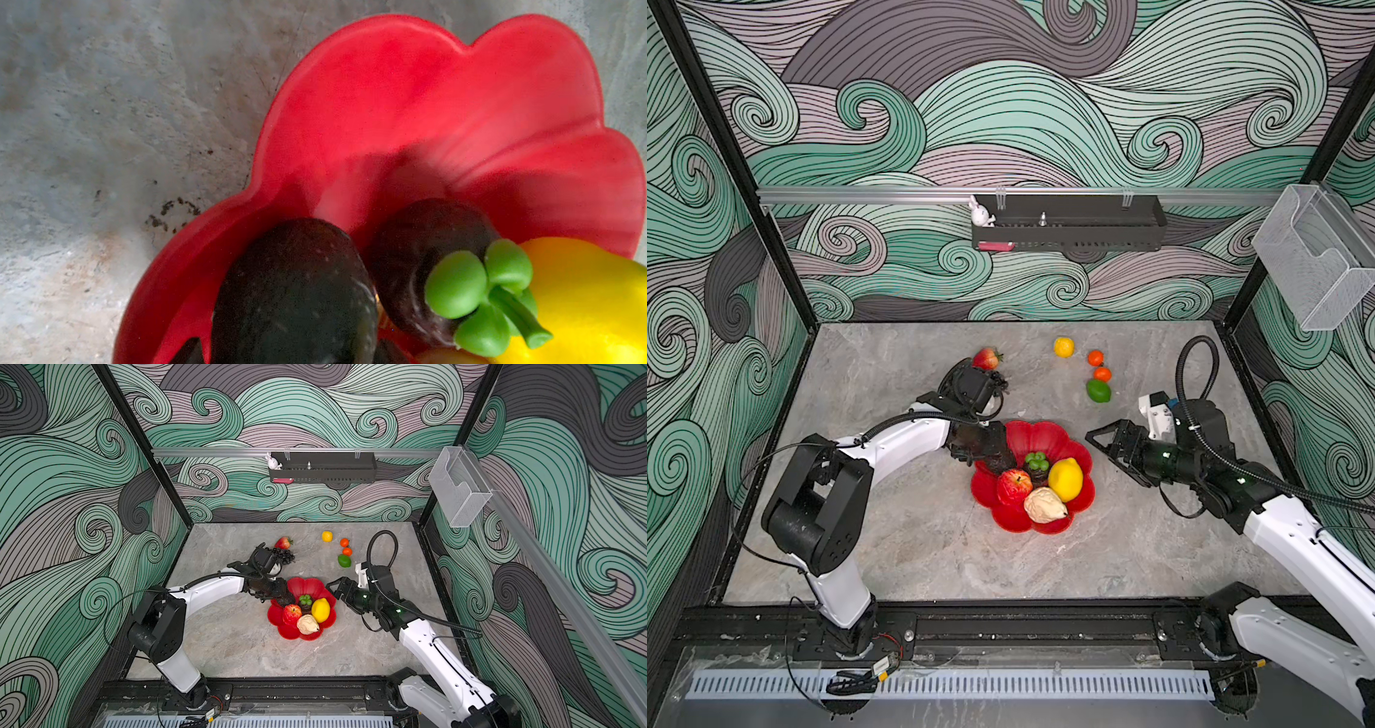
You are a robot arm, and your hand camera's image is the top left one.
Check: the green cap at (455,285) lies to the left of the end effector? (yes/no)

No.

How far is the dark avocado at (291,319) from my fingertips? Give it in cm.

1.0 cm, roughly.

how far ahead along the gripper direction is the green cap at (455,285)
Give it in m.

Around 0.028 m to go.

